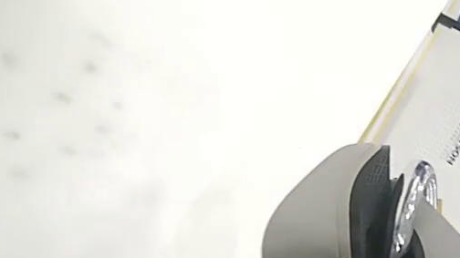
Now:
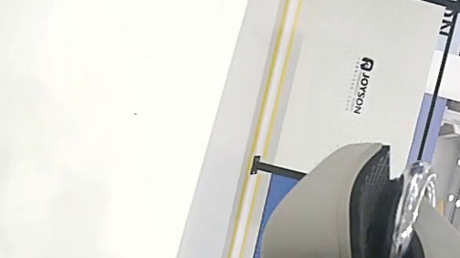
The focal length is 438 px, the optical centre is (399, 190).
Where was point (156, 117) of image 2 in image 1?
[310, 150]
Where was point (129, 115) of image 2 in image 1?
[294, 147]
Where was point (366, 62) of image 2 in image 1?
out of view
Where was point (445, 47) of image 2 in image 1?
out of view
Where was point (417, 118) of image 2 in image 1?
out of view
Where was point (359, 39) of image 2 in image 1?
out of view
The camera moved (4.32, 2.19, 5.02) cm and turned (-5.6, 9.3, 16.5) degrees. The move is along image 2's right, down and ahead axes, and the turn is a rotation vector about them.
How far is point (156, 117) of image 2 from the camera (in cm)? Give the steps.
Same point in image 1: (310, 150)
Lens distortion: too large to triangulate
Estimated depth ≈ 42.7 cm
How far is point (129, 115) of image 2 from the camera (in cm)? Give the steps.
Same point in image 1: (294, 147)
Lens distortion: too large to triangulate
Estimated depth ≈ 37.9 cm
